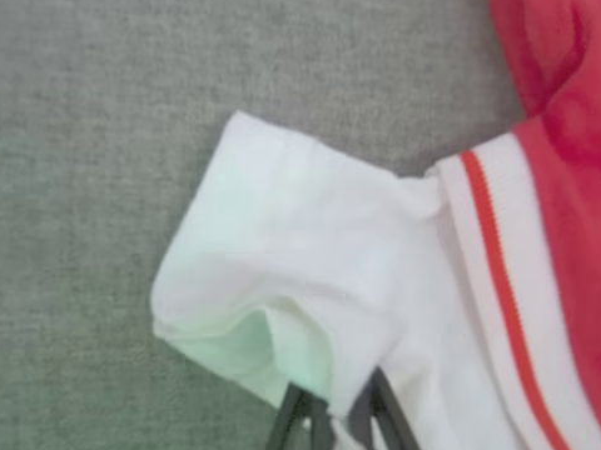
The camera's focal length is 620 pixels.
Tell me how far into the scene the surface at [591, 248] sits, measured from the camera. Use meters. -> 0.13
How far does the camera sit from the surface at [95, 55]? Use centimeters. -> 14
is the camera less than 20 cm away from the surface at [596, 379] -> yes
